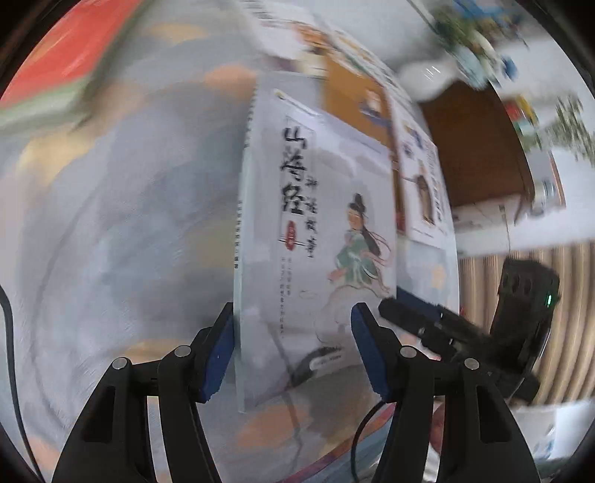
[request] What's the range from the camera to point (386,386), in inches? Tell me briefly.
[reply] The camera sees point (386,386) at a depth of 2.4 in.
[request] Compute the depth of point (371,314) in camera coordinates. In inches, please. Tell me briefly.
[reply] The camera sees point (371,314) at a depth of 3.9 in.
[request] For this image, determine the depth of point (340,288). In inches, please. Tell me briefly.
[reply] Relative to the camera, point (340,288) sits at a depth of 6.7 in.
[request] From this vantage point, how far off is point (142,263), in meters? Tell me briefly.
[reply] The estimated depth of point (142,263) from the camera is 0.101 m.
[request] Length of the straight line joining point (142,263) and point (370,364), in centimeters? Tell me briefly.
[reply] In the real scene, point (142,263) and point (370,364) are separated by 11.9 cm, point to point.
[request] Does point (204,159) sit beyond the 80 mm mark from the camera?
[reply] yes
